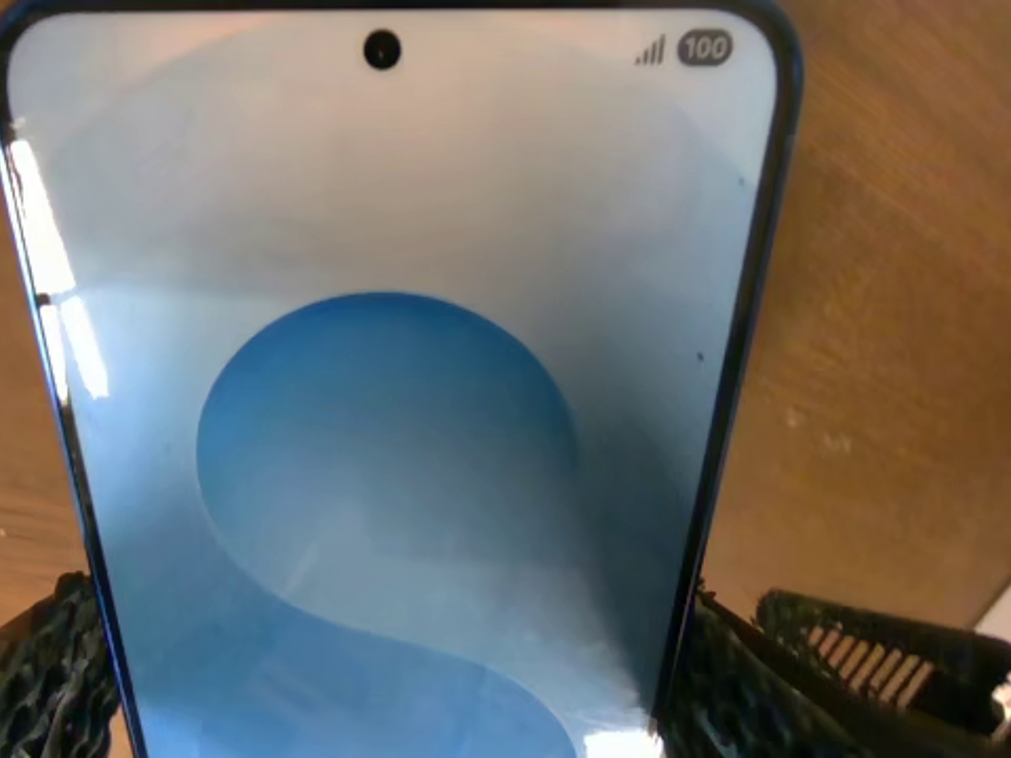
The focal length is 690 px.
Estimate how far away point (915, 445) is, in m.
0.368
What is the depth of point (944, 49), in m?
0.280
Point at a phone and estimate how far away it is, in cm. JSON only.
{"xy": [392, 222], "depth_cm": 6.8}
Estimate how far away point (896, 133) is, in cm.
28.9
